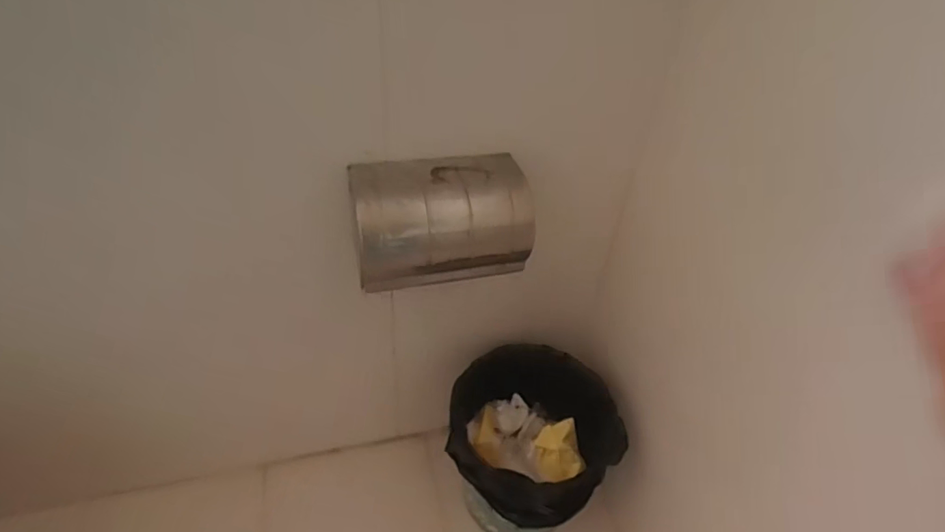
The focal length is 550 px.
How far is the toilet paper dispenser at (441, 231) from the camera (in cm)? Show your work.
Edges: (355, 233), (534, 212)
Physical span ≈ 22.2 cm
Span in pixels = √((534 - 355)² + (233 - 212)²) = 180 px
Depth = focal length × physical span / span in pixels = 550 × 22.2 / 180 = 67.8 cm
